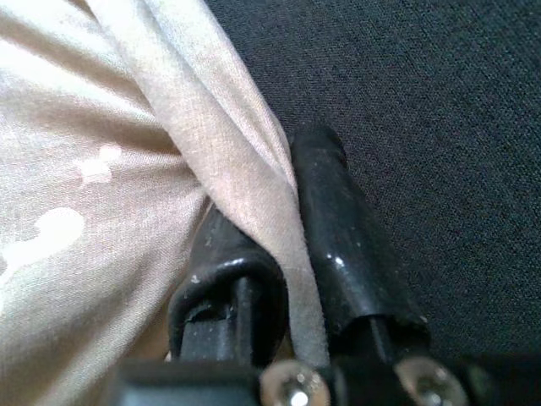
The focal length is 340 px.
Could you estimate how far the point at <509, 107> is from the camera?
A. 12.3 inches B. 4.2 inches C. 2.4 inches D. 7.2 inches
B
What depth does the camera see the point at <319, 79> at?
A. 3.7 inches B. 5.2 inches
B
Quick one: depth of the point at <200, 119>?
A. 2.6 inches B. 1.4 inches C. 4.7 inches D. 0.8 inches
A
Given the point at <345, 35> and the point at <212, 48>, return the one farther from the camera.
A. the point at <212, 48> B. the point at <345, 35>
B
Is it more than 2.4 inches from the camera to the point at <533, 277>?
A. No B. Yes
B
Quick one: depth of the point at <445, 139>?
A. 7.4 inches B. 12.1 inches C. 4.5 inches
C
